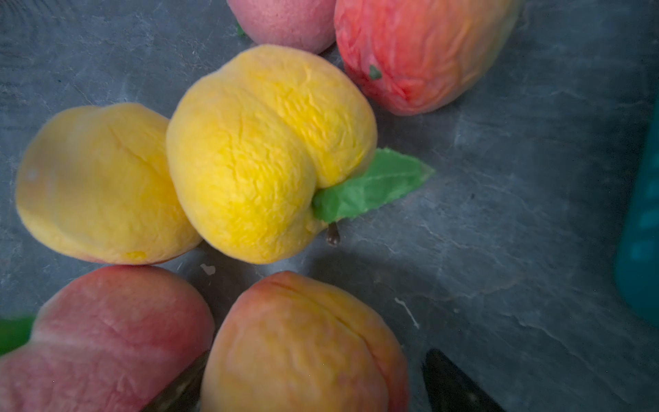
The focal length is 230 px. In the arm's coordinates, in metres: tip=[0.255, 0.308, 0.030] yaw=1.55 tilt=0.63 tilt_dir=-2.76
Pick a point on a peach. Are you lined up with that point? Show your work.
Peach: at (305, 351)
Spot straight below the gripper: (324, 336)
Offset right in the picture ~ 0.004 m
Offset up in the picture ~ 0.010 m (measured parallel to the ground, though from here the point appears below the landing spot)
Picture right, in the arm's axes = (cos(yaw), sin(yaw)) = (cos(1.55), sin(1.55)) = (0.021, 1.000)
Picture up, in the arm's axes = (-sin(yaw), cos(yaw)) = (-1.000, 0.021)
Move = offset right * picture right + offset up * picture up = 0.004 * (0.021, 1.000) + 0.010 * (-1.000, 0.021) = (-0.010, 0.004) m
Goal = tip + move = (0.255, 0.308) + (-0.010, 0.004) = (0.245, 0.312) m
Distance to move = sqrt((-0.010)**2 + 0.004**2) = 0.011 m
Lined up (within 0.02 m)? 0.011 < 0.02, so yes
